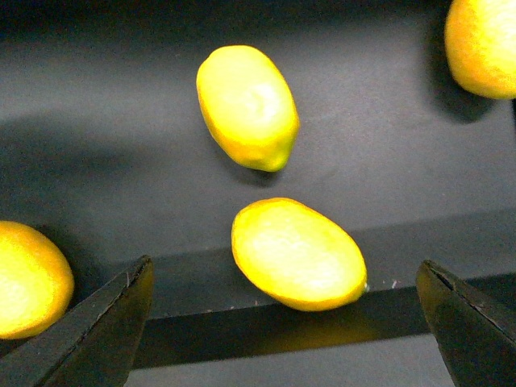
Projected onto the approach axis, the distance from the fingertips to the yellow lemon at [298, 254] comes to 5.5 centimetres.
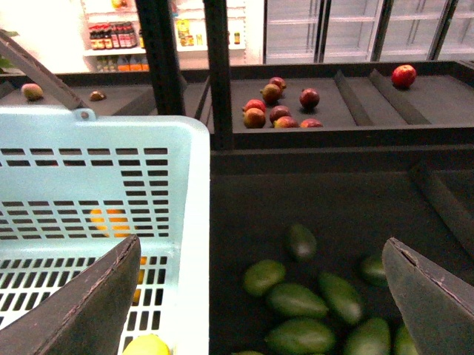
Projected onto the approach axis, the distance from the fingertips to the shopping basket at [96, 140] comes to 20.5 centimetres.
